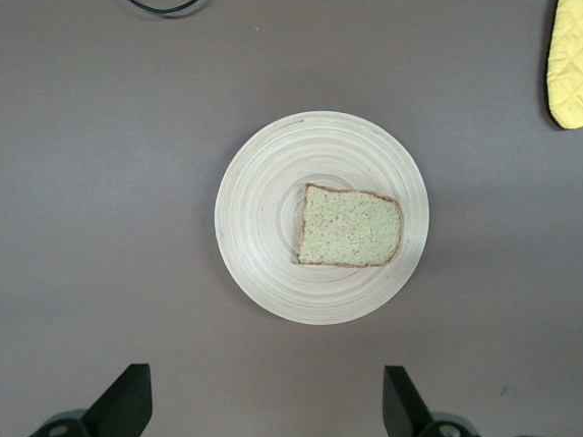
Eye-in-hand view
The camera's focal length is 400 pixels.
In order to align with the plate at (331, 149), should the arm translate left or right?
Right

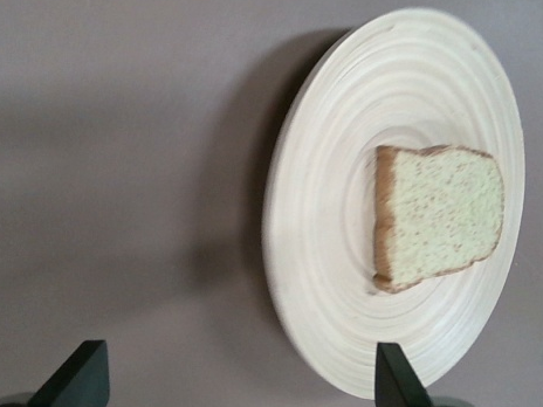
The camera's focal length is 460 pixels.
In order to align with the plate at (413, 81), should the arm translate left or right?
Right

